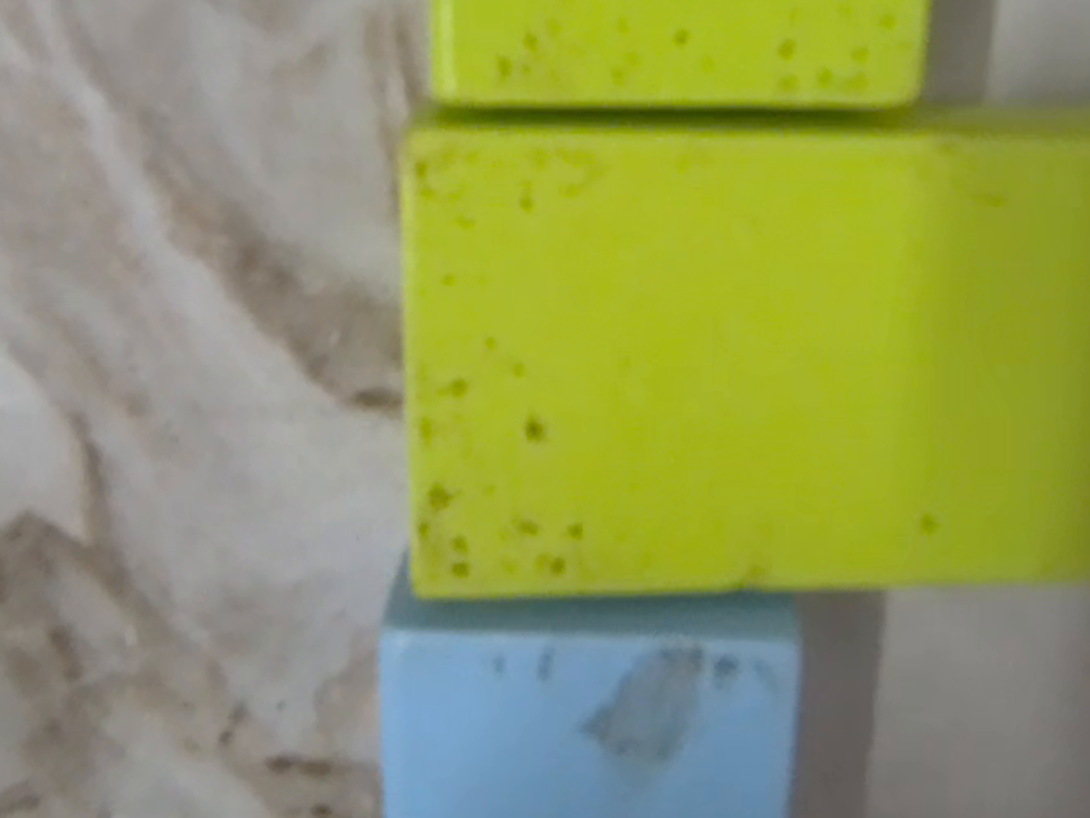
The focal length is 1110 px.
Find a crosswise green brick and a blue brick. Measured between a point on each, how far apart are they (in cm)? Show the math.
Crosswise green brick: pixel (859, 358), depth ≈ 7.1 cm
Blue brick: pixel (585, 815), depth ≈ 7.6 cm
Difference in the image plane ≈ 3.5 cm
Depth difference = 7.6 − 7.1 = 0.5 cm
Total distance = √(difference in the image plane² + depth difference²) = √(3.5² + 0.5²) = 3.5 cm
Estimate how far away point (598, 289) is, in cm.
6.8
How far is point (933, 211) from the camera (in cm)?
6.9
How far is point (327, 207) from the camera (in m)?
0.08
